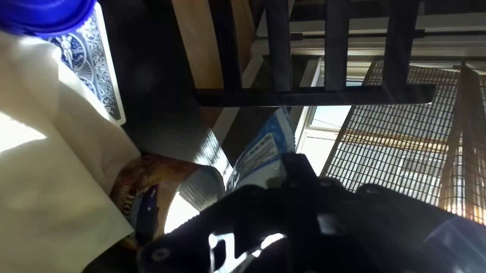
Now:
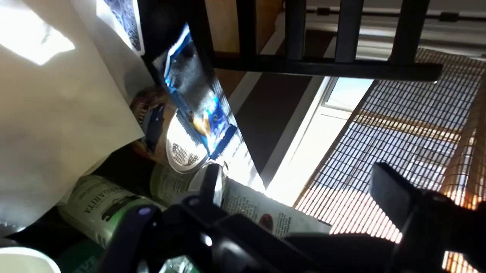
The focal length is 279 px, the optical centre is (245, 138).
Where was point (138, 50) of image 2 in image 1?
[118, 120]
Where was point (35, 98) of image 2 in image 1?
out of view
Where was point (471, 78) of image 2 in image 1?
[446, 89]
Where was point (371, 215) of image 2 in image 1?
hidden
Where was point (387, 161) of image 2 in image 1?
[381, 179]
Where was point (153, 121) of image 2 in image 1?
[144, 212]
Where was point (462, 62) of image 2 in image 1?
[435, 74]
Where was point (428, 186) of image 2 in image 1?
[426, 200]
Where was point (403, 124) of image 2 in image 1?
[390, 139]
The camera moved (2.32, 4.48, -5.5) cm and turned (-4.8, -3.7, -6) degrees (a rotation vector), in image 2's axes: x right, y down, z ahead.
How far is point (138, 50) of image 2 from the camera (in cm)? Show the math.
Same point in image 1: (118, 120)
Lens distortion: small
Corrected for the turn = (118, 120) rotated by (4.8, 3.7, 6) degrees = (142, 85)
Parallax in y = 85 - 50 = 35 px
Pixels from centre = 85 - 138 = -53 px
Depth = (focal length * move down - pixels from centre * move ahead) / parallax = (279 * 4.48 - (-53) * (-5.5)) / 35 = (1249.92 - 291.5) / 35 = 958.42 / 35 = 27.4 cm
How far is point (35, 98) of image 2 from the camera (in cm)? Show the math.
Same point in image 1: out of view, so can't triangulate
Depth ≈ 20.6 cm
